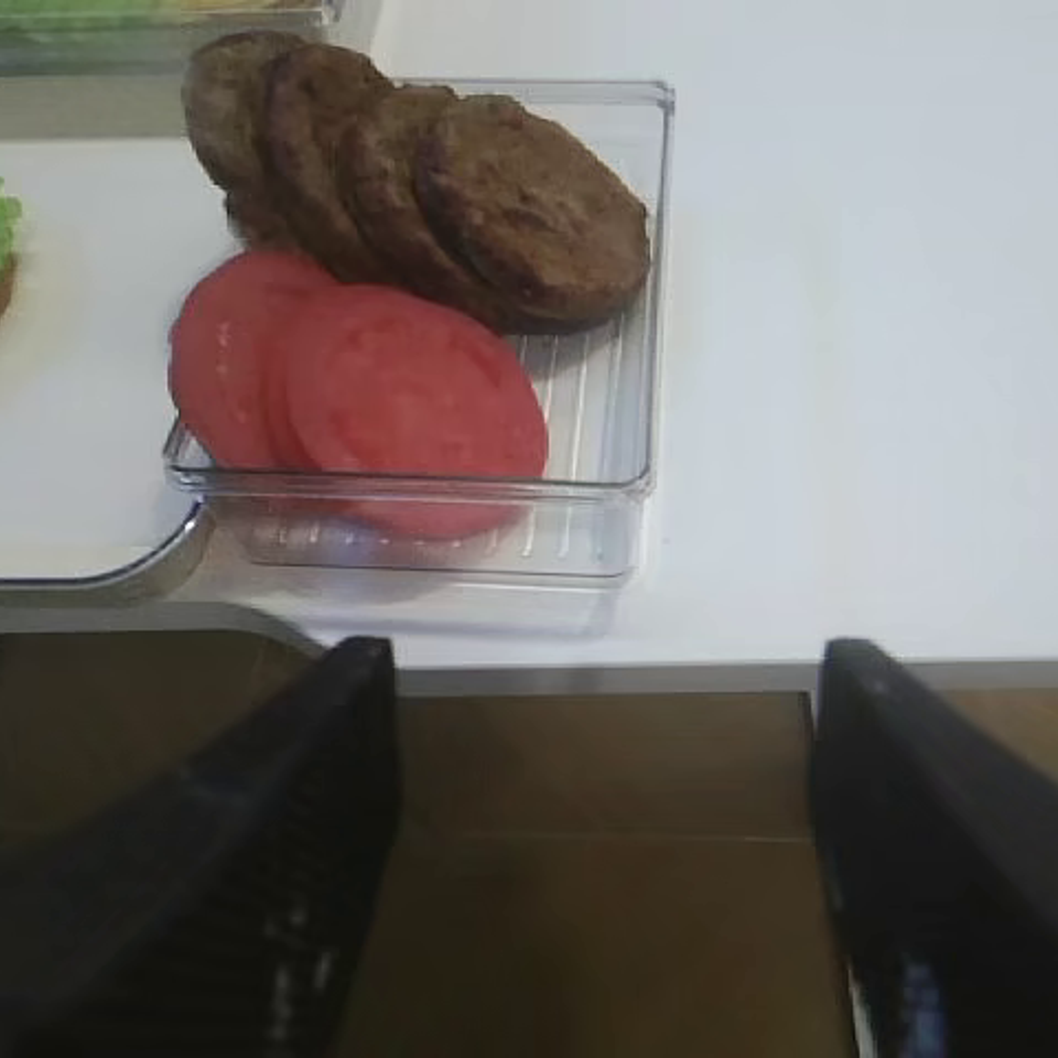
the rough brown patty at [519, 197] grip opening - 3.5 inches
